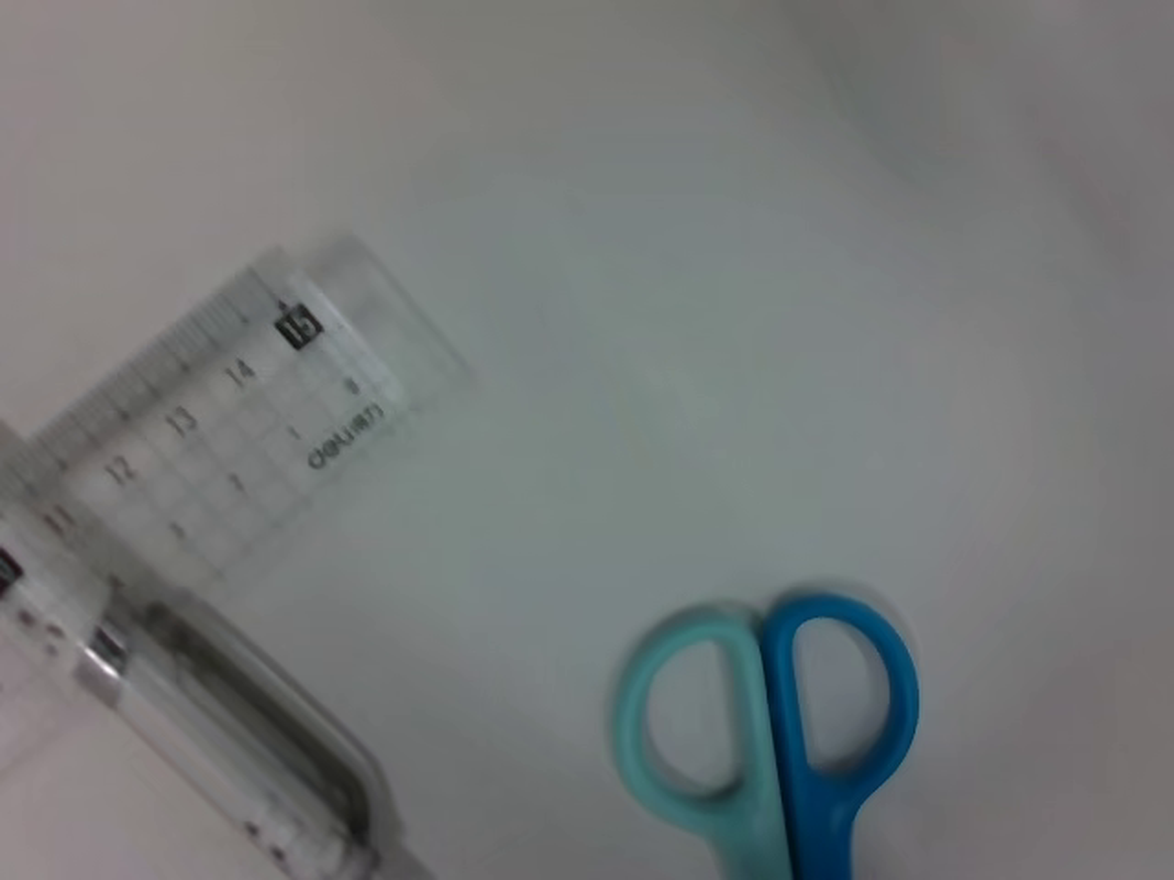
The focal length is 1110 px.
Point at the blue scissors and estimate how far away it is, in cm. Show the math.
Position in the image: (784, 816)
Opposite edges: (613, 737), (912, 737)
Size in pixels = 912 - 613 = 299 px
Real size ~ 5.3 cm
Distance = focal length * real size / size in pixels = 1110 * 5.3 / 299 = 19.7 cm
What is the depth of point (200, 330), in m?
0.153
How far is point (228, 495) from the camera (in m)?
0.154
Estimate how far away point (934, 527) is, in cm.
20.1
